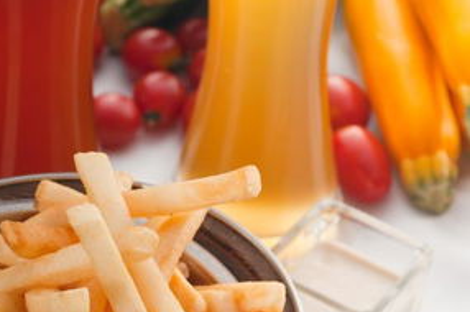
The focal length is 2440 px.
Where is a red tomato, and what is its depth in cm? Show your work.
Pixel: (362, 165)
Endpoints: (347, 127), (375, 201)
Span in pixels = sqrt((375 - 347)**2 + (201 - 127)**2) = 79 px
Physical span ~ 3.3 cm
Distance from the camera = focal length * physical span / span in pixels = 2440 * 3.3 / 79 = 101.9 cm
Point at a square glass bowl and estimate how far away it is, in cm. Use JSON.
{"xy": [354, 296], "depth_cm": 94.2}
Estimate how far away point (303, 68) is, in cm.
96.4
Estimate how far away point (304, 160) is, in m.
0.985
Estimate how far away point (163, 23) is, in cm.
106.1
